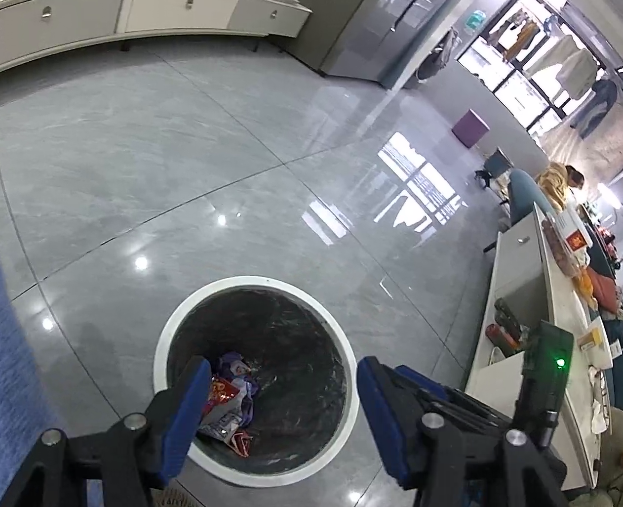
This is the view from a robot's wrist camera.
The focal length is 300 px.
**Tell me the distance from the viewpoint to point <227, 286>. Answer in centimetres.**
34.8 centimetres.

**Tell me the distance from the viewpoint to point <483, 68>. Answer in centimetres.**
283.0 centimetres.

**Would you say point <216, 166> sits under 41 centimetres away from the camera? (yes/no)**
No.

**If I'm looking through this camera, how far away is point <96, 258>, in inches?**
20.3 inches.

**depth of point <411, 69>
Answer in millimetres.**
2327 millimetres.

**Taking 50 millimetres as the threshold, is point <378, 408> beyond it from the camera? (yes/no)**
Yes.

